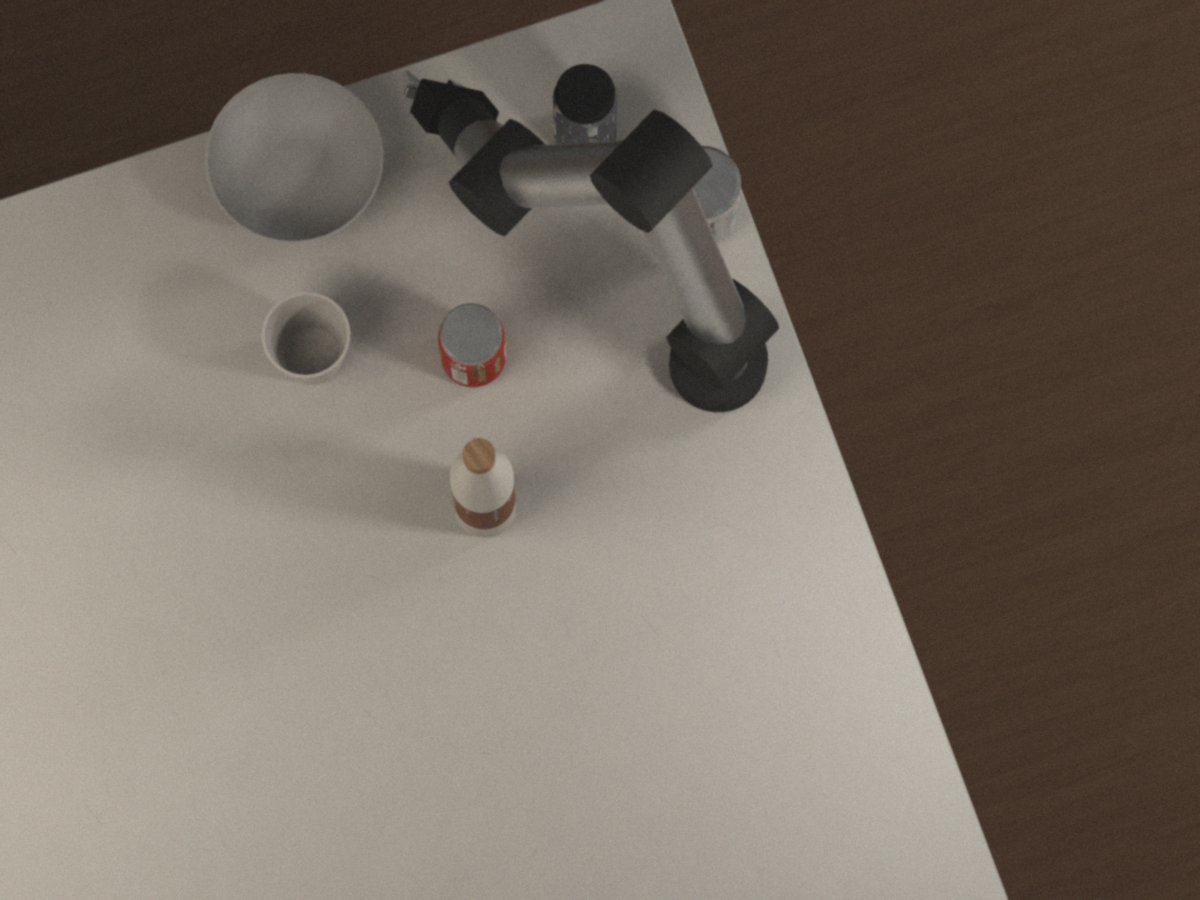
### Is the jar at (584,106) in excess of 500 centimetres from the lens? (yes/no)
No

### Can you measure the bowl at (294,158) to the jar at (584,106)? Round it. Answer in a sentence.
The distance from the bowl at (294,158) to the jar at (584,106) is 32 centimetres.

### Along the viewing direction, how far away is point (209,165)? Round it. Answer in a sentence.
The estimated depth of point (209,165) from the camera is 358 centimetres.

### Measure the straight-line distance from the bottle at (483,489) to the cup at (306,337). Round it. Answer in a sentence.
The direct distance between the bottle at (483,489) and the cup at (306,337) works out to 31 centimetres.

